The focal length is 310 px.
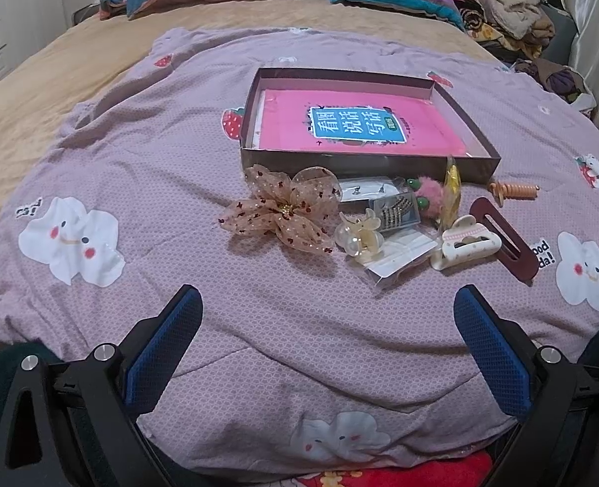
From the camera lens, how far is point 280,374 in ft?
0.689

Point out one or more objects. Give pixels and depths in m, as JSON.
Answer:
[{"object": "pink booklet", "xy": [356, 127], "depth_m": 0.378}]

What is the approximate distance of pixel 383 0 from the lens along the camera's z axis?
0.932 m

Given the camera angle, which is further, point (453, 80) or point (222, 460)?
point (453, 80)

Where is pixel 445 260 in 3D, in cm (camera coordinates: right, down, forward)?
(12.8, 1.7, 24.9)

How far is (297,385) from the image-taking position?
210 millimetres

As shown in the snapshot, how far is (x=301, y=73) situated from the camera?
0.428 metres

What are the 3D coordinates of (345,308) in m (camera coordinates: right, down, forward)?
(0.035, 0.051, 0.236)

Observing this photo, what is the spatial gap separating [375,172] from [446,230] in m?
0.097

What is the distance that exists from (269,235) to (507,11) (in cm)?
194.2

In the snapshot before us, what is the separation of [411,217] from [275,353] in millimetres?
171

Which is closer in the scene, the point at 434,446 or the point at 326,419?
the point at 326,419

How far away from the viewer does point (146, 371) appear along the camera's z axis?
0.238 feet

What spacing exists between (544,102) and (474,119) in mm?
350

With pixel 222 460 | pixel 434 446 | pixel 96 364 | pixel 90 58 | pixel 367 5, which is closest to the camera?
pixel 96 364

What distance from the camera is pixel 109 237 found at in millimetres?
267

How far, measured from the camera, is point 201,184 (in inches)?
11.97

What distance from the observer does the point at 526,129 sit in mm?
416
